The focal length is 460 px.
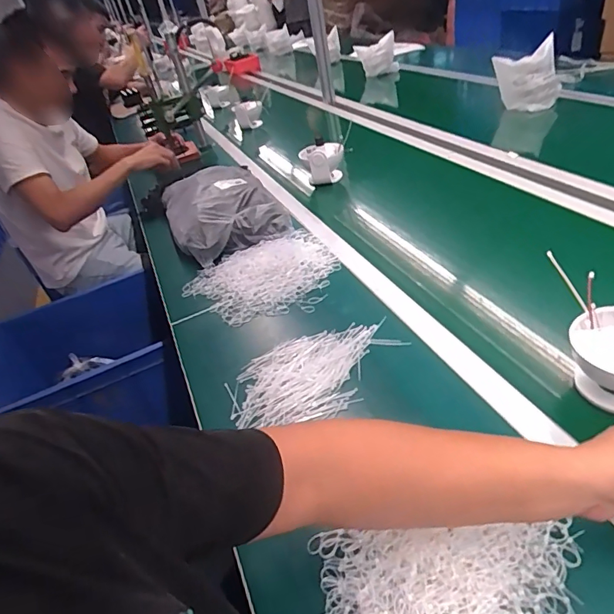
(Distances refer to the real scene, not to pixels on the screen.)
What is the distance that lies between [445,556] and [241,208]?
805 mm

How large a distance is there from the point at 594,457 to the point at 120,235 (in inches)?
58.48

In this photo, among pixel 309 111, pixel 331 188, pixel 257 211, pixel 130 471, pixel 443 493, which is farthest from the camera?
pixel 309 111

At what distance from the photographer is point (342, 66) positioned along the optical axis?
245.8 cm

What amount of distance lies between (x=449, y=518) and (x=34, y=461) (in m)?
0.320

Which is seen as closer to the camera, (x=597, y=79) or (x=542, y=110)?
(x=542, y=110)

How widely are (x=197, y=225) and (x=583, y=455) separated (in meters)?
0.801

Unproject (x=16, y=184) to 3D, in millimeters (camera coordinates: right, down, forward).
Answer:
(-736, -312, 1168)

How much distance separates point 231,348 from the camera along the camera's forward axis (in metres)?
0.764

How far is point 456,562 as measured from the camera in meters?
0.407

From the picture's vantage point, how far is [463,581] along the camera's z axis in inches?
15.65

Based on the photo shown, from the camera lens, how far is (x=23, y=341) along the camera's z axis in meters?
1.382

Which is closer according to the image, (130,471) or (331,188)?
(130,471)

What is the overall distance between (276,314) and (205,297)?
171 millimetres

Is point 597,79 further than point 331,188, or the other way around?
point 597,79

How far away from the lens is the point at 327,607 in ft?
1.405

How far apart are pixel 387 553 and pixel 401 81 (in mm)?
2121

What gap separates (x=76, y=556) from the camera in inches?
9.09

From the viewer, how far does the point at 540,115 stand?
52.96 inches

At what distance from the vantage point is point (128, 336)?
1.416m

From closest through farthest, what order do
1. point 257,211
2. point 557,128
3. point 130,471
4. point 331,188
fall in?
1. point 130,471
2. point 257,211
3. point 331,188
4. point 557,128

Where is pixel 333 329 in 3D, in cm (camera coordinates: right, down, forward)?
(4.3, 3.5, 73.5)

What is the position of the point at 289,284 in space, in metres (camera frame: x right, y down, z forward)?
(-0.032, -0.041, 0.850)
